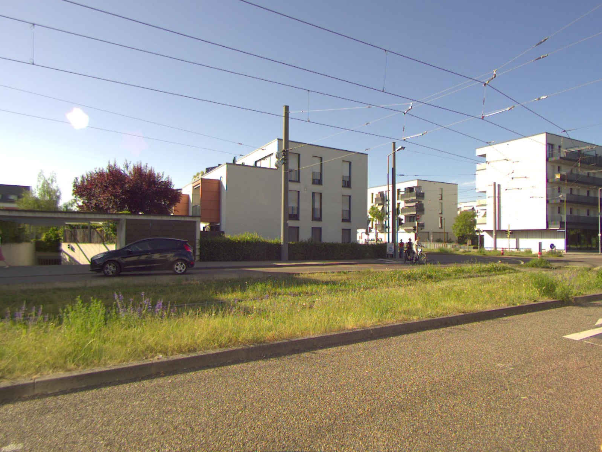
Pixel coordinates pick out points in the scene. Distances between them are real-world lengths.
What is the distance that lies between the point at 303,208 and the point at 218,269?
605 inches

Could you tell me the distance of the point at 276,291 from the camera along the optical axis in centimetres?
993

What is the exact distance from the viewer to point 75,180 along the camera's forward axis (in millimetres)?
31042

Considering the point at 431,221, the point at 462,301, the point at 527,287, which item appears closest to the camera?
the point at 462,301

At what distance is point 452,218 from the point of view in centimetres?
6781

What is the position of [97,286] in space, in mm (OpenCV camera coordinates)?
(-5521, 1574, 9908)

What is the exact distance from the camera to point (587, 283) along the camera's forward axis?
10.2 metres

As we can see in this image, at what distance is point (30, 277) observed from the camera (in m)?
12.2

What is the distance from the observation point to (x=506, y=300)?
7.55 meters

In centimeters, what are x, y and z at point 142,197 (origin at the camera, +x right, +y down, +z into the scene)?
(-1129, -196, 2600)

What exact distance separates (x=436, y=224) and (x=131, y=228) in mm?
69638

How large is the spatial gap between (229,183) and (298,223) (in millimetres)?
6625

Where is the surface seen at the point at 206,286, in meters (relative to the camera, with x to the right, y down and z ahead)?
(-2.63, 1.62, 10.19)

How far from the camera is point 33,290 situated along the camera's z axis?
30.0ft

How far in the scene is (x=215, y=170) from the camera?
28.7 meters

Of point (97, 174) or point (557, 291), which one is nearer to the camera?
point (557, 291)

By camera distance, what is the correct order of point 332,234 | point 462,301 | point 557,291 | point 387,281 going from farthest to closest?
1. point 332,234
2. point 387,281
3. point 557,291
4. point 462,301

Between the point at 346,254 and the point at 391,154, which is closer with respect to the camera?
the point at 346,254

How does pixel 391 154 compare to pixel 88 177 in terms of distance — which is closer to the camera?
pixel 88 177

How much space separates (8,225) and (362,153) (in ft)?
91.4

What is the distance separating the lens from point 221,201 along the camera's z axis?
27.1 meters

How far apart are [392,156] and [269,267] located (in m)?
21.1

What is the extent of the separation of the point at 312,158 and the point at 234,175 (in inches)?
293
